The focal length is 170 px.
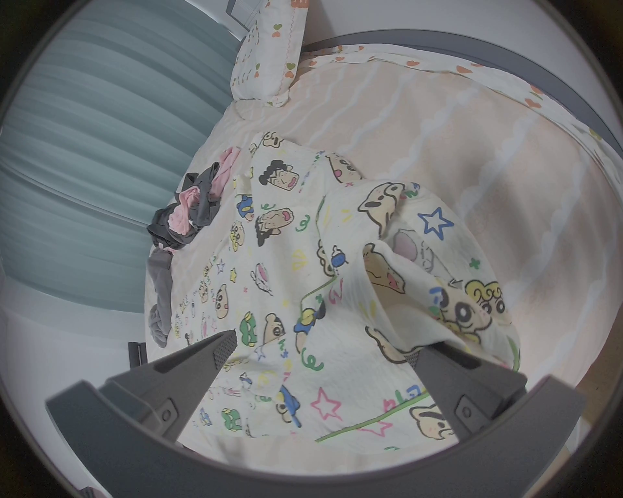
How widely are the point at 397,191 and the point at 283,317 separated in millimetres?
151

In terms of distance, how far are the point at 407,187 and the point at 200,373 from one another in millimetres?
166

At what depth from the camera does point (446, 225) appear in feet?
0.337

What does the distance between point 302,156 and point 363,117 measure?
9.9 cm

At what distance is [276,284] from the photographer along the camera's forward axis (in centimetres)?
17.0

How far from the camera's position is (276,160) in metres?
0.218

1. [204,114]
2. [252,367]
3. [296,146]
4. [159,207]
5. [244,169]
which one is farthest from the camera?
[159,207]

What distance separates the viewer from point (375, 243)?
0.330 ft

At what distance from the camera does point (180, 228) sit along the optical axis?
14.77 inches

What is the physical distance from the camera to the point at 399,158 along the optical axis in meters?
0.143

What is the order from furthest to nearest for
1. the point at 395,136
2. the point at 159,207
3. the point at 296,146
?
the point at 159,207 → the point at 296,146 → the point at 395,136

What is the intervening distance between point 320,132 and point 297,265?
0.676 feet

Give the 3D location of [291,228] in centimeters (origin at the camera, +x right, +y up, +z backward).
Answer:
(-2.2, 2.5, -19.0)

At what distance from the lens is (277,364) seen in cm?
15.5

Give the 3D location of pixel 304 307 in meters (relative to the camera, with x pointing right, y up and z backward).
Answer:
(-0.006, -0.051, -0.145)

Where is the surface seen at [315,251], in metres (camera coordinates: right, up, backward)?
(0.005, -0.002, -0.170)

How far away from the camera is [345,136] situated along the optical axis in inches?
7.70

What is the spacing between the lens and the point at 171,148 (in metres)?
0.916

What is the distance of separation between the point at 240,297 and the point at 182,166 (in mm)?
1452

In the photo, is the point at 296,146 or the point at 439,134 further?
the point at 296,146

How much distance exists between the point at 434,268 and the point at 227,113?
3.327 ft

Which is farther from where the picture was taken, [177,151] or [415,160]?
[177,151]

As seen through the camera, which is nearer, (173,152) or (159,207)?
(173,152)
